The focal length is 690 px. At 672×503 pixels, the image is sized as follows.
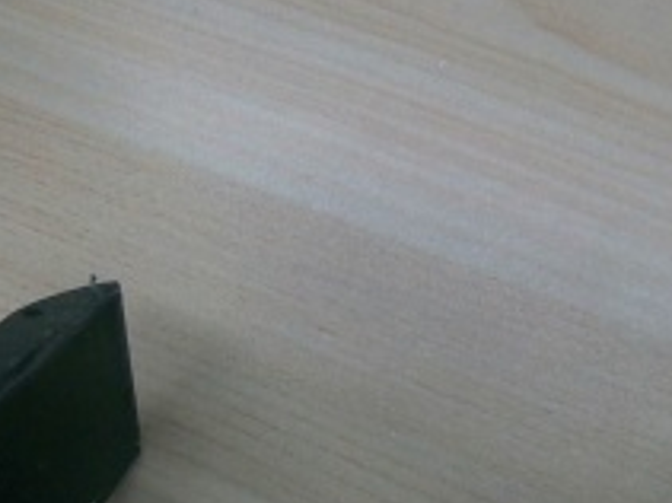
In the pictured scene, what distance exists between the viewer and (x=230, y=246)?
115mm

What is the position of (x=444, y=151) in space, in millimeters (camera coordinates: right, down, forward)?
(19, -17, 119)

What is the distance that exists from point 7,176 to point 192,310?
4.4 cm

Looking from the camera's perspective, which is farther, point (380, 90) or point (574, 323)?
point (380, 90)

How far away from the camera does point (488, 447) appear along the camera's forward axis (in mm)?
95

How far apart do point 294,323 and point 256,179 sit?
0.03m

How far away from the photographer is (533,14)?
13.2cm

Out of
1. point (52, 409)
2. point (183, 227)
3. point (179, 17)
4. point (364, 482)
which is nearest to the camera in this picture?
point (52, 409)

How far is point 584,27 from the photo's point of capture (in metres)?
0.13

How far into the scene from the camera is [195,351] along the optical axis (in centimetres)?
10.7

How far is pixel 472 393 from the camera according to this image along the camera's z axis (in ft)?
0.33

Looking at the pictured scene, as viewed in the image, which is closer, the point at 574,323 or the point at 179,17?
the point at 574,323

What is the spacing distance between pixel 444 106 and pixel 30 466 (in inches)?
3.42

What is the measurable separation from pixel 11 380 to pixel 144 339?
42mm

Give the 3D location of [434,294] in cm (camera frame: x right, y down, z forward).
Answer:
(1.5, 0.7, 10.7)

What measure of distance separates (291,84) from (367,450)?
0.07m

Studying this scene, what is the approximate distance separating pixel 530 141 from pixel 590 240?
2.1 centimetres

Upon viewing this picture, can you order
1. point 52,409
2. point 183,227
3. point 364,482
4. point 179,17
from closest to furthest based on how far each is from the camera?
point 52,409, point 364,482, point 183,227, point 179,17

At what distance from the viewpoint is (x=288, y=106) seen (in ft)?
0.42

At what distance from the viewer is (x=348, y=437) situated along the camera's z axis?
0.10 meters

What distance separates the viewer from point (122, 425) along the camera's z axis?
85 millimetres

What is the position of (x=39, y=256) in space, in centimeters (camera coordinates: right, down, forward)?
(-4.8, 0.1, 11.8)
